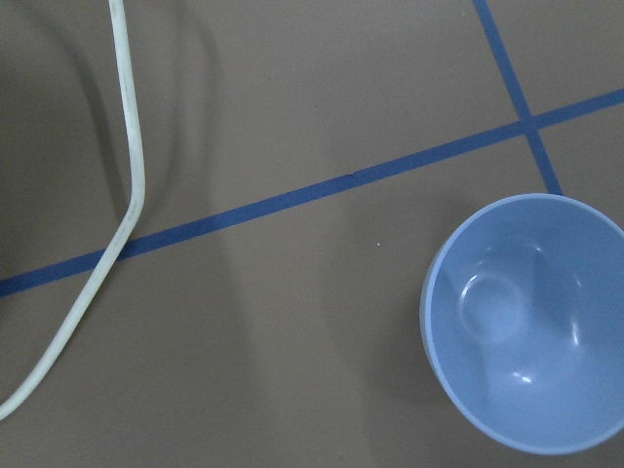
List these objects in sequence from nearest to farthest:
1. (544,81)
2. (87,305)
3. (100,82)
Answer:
(87,305) → (100,82) → (544,81)

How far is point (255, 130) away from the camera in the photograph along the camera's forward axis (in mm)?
293

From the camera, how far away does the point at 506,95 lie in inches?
12.39

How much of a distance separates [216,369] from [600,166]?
29.1 cm

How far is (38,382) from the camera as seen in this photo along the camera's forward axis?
0.856 feet

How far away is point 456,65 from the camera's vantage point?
0.31 m

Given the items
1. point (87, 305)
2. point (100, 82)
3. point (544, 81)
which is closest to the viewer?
point (87, 305)

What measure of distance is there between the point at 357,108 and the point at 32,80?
0.21m

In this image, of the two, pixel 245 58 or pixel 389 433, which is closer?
pixel 389 433

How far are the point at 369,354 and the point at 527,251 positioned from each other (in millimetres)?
116

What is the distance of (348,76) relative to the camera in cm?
30.5

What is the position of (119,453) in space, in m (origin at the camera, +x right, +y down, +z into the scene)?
(-0.111, 0.126, 0.261)

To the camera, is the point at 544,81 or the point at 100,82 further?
the point at 544,81

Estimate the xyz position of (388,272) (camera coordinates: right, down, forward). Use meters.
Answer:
(0.049, 0.024, 0.291)

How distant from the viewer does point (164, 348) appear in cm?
27.1

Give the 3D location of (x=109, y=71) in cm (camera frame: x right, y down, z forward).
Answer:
(-12.9, -10.5, 28.8)

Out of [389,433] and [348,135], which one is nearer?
[389,433]

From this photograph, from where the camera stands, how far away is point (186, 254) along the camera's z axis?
279mm

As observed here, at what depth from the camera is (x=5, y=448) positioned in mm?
255

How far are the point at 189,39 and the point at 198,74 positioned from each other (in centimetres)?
2.5

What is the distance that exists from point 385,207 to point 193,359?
15.3 cm

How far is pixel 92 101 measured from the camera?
0.28 meters

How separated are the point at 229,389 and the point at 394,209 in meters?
0.15
